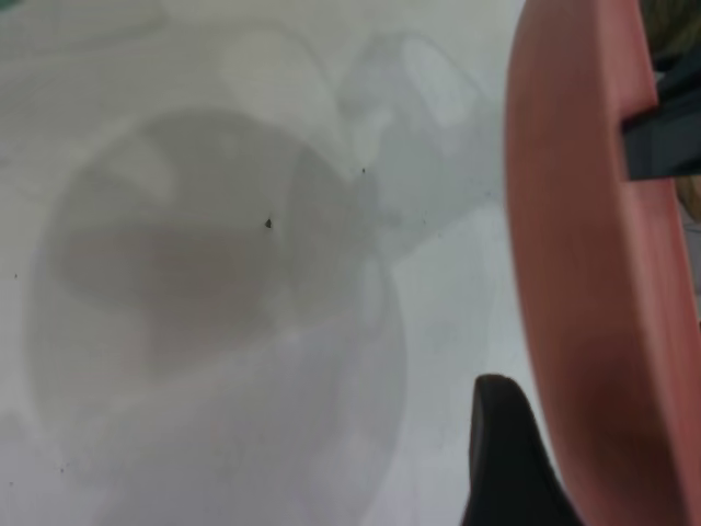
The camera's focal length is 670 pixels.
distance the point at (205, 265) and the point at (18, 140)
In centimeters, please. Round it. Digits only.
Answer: 8
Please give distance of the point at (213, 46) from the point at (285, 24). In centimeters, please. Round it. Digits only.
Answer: 4
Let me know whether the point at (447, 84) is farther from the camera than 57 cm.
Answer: No
